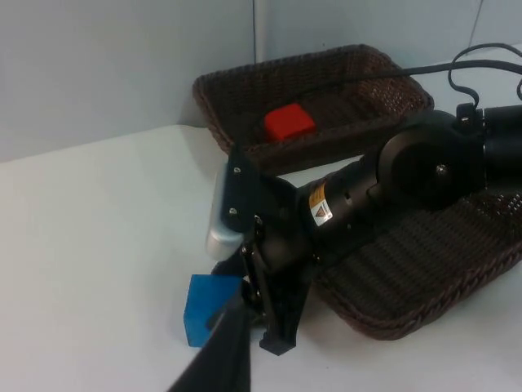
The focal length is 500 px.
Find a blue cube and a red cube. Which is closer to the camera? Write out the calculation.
Blue cube: pixel (208, 310), depth ~ 44.1 cm
Red cube: pixel (287, 122), depth ~ 63.2 cm
Compare the depths: 44.1 < 63.2
Closer: blue cube
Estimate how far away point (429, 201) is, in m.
0.33
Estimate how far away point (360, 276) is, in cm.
51.7
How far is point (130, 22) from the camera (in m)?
0.62
